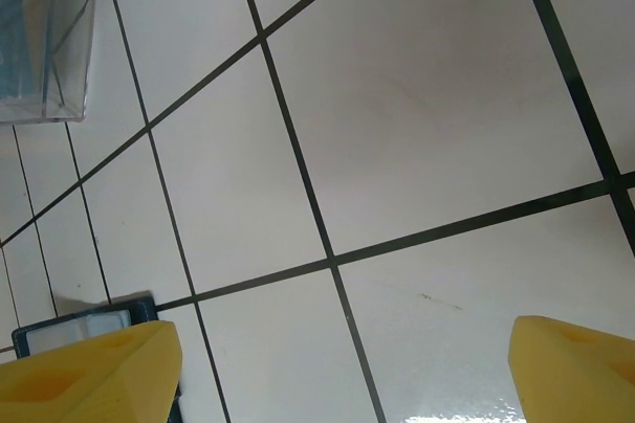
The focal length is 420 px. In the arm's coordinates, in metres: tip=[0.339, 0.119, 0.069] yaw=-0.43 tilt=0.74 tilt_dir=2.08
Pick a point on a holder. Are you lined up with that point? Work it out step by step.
Holder: at (47, 31)
Going straight down, the gripper lands at: (445, 280)
Error right in the image ≈ -0.241 m
Error up in the image ≈ 0.125 m
Image right, in the arm's axes = (cos(yaw), sin(yaw)) = (cos(-0.43), sin(-0.43)) = (0.909, -0.417)
Image up, in the arm's axes = (-sin(yaw), cos(yaw)) = (0.417, 0.909)
Move = error right · image right + error up · image up = -0.241 · (0.909, -0.417) + 0.125 · (0.417, 0.909) = (-0.167, 0.214) m
Target = tip + move = (0.339, 0.119) + (-0.167, 0.214) = (0.172, 0.333) m
Distance to move = √((-0.167)² + 0.214²) = 0.271 m
Lined up (within 0.02 m)? 0.271 ≥ 0.02, so no
